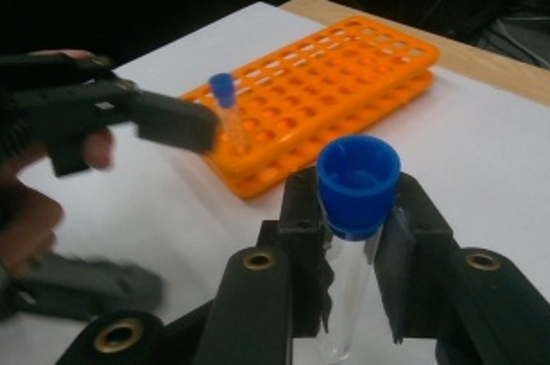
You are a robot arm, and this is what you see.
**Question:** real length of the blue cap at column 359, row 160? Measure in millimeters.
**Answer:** 22

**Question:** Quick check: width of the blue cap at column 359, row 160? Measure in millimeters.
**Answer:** 15

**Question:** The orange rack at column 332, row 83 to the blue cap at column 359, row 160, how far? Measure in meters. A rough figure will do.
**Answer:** 0.29

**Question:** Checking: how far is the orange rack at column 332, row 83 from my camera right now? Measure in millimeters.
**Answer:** 362

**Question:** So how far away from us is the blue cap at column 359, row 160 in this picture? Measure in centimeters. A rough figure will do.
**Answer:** 9

